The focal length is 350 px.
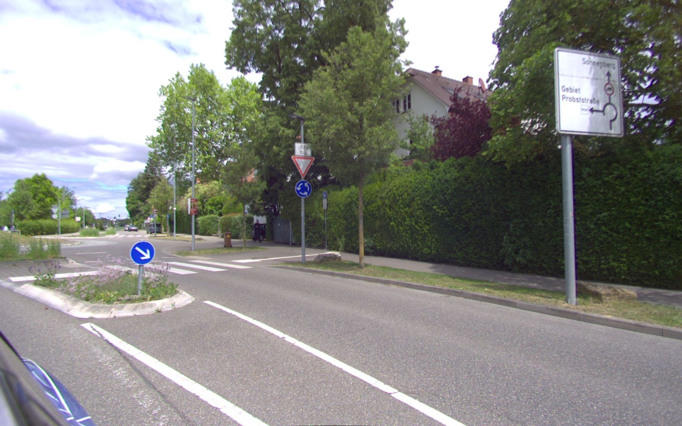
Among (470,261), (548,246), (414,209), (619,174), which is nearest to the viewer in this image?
(619,174)

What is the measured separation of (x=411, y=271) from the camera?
446 inches

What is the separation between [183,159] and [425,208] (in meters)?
44.8

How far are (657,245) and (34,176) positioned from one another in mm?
68530

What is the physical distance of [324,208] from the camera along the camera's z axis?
19.9 metres

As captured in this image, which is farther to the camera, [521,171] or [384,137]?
[521,171]

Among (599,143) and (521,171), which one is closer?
(599,143)

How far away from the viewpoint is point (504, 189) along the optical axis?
10.8 metres

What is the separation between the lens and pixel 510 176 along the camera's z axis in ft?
35.6

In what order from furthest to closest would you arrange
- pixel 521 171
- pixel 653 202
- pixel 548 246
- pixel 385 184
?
pixel 385 184, pixel 521 171, pixel 548 246, pixel 653 202

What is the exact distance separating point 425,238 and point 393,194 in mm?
2492

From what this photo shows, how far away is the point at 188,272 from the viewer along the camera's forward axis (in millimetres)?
10941

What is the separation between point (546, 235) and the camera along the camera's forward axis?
9925mm

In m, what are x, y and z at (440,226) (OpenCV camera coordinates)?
(3.84, 0.51, 12.95)

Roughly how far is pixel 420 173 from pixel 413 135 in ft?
11.1

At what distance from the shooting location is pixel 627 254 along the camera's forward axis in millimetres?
8466

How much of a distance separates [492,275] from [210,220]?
35.2 m

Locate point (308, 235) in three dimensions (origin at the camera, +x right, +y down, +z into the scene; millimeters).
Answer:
(-1682, 1393, 21681)

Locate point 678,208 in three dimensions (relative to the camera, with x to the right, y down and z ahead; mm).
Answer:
(7479, -80, 7739)

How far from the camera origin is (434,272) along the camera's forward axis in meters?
11.1

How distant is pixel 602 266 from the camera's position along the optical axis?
882cm

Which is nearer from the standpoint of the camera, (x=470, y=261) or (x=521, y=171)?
(x=521, y=171)

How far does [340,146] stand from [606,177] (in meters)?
7.01
